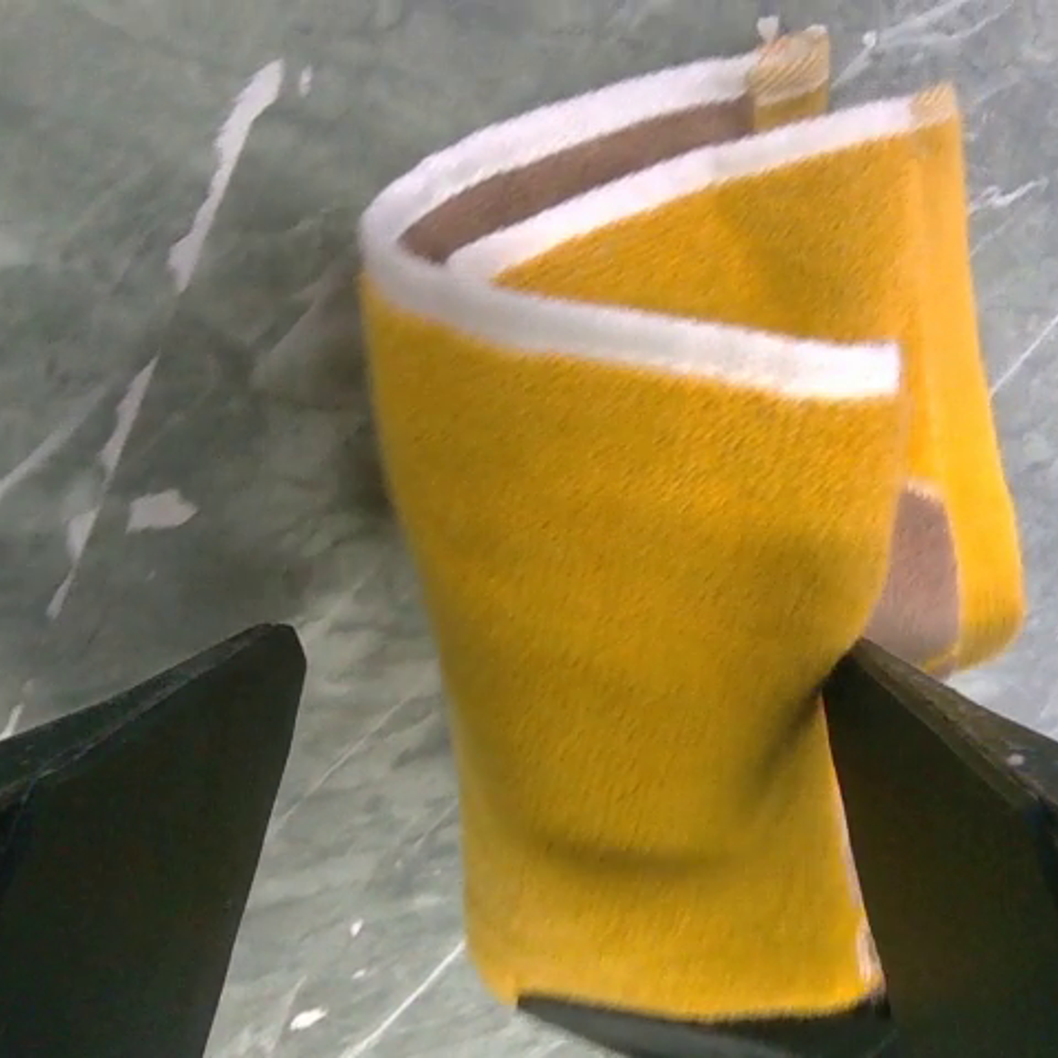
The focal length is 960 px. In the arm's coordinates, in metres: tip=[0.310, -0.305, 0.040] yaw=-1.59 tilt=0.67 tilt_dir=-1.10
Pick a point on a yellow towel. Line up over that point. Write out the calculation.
Yellow towel: at (679, 397)
Spot straight below the gripper: (558, 646)
Gap right in the picture ~ 0.006 m
Gap up in the picture ~ 0.049 m
Picture right, in the arm's axes = (cos(yaw), sin(yaw)) = (cos(-1.59), sin(-1.59)) = (-0.019, -1.000)
Picture up, in the arm's axes = (-sin(yaw), cos(yaw)) = (1.000, -0.019)
Move = gap right * picture right + gap up * picture up = 0.006 * (-0.019, -1.000) + 0.049 * (1.000, -0.019) = (0.049, -0.007) m
New position = tip + move = (0.310, -0.305) + (0.049, -0.007) = (0.359, -0.312) m
Distance to move = sqrt(0.049**2 + (-0.007)**2) = 0.049 m
Lined up before moving (within 0.02 m)? 0.049 >= 0.02, so no
